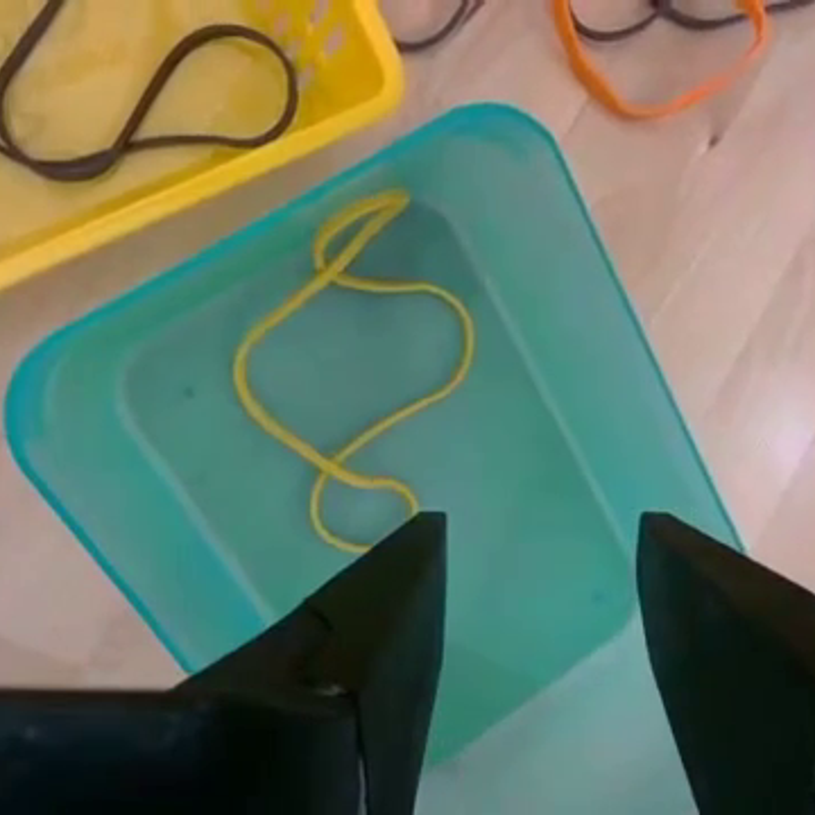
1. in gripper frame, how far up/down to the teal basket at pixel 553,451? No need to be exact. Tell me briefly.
Move 4 cm down.
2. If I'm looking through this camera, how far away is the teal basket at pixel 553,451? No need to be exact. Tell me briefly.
It's 24 cm away.
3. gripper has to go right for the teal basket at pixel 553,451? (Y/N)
Y.
